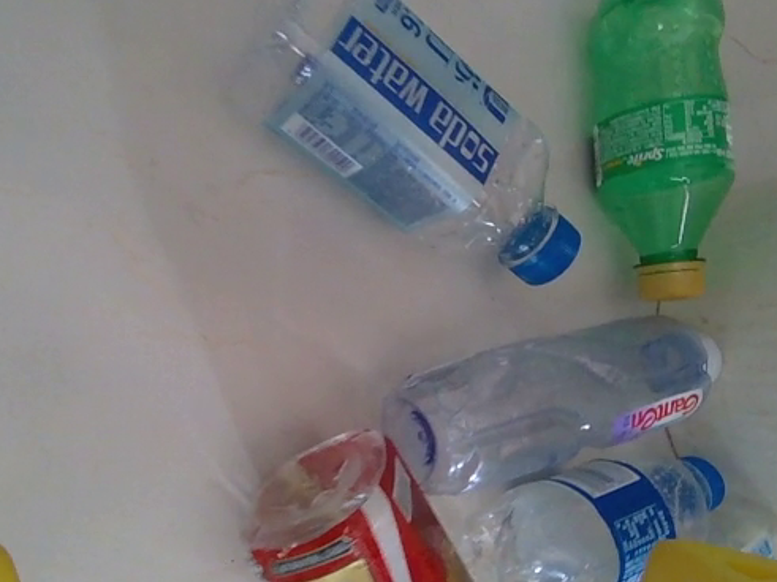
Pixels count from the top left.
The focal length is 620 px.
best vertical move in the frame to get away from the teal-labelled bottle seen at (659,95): down
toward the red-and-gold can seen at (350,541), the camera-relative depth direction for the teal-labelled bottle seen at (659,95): closer
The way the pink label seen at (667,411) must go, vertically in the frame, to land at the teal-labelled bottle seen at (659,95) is up.
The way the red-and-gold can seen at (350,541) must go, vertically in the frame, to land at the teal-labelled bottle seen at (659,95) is up.
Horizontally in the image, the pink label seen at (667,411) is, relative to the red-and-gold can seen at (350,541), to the right.
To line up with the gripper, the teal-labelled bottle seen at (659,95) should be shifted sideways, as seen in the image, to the left.
